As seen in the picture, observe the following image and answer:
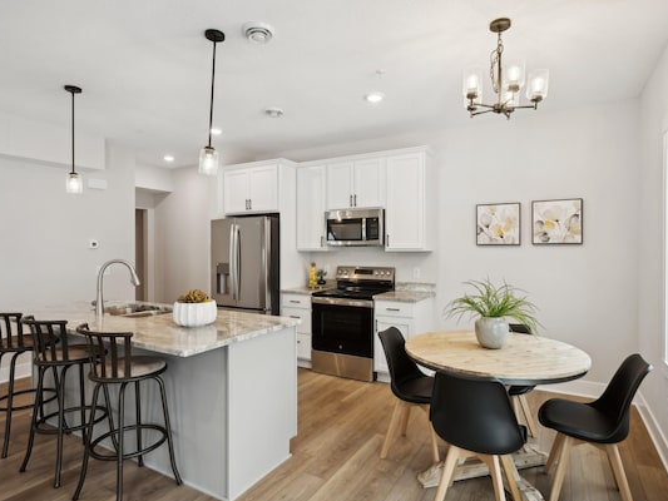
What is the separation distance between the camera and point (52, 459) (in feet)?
8.80

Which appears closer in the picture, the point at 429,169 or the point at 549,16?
the point at 549,16

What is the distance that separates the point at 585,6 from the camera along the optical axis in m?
2.12

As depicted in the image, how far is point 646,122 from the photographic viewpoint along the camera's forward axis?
3.16 meters

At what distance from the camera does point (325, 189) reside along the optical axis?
189 inches

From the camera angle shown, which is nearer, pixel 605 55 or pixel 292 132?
pixel 605 55

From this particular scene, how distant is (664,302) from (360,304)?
2.47 metres

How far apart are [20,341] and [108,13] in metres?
2.10

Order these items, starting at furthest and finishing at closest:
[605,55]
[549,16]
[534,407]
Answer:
[534,407] → [605,55] → [549,16]

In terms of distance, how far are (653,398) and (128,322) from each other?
11.9 feet

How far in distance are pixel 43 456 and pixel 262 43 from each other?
298 cm

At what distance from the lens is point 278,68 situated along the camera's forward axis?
114 inches

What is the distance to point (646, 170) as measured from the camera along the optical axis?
3120 mm

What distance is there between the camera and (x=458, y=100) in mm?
3520

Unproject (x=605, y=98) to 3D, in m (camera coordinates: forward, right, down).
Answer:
(3.43, 2.32, -1.30)

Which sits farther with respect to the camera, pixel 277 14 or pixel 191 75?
pixel 191 75

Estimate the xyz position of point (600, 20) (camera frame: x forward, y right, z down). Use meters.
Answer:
(2.26, 1.50, -1.29)

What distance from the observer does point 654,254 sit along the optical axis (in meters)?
2.83

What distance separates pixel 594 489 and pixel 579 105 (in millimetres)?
3071

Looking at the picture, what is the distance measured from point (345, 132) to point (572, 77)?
2.21 metres

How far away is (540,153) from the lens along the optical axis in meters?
3.84

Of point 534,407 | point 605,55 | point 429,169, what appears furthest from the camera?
point 429,169

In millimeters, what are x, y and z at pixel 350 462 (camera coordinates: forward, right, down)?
(2587, 104, 1330)
